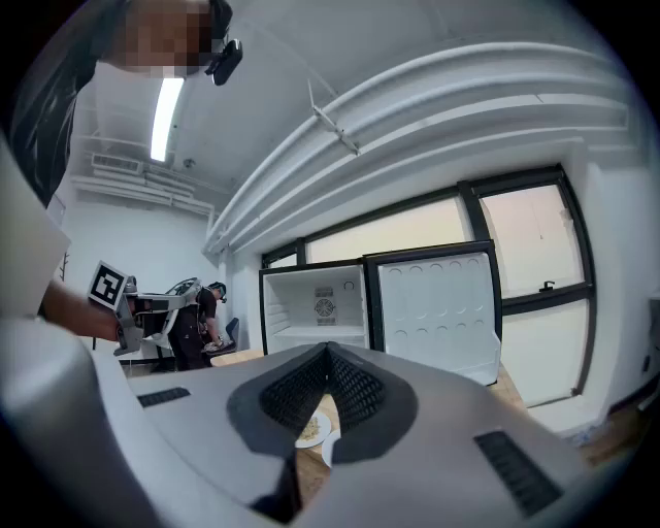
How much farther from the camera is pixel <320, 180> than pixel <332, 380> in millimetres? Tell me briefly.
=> Around 1090 mm, I think.
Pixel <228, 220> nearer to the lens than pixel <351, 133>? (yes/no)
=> no
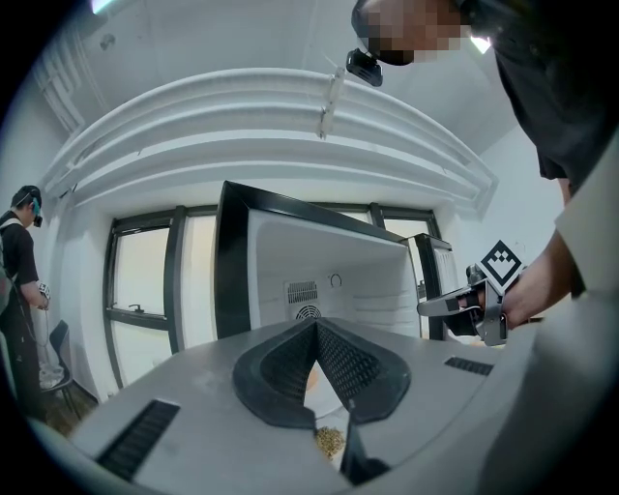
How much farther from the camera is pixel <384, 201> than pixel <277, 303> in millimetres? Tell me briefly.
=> Around 924 mm, I think.
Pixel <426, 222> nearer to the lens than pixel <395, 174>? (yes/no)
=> no
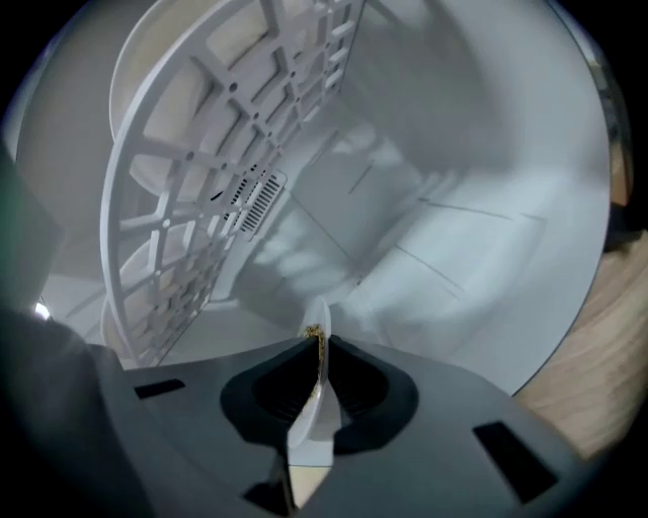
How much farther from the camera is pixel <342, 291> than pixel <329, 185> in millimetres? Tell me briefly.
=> Around 33 mm, I think.
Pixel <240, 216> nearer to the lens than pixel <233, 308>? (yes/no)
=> yes
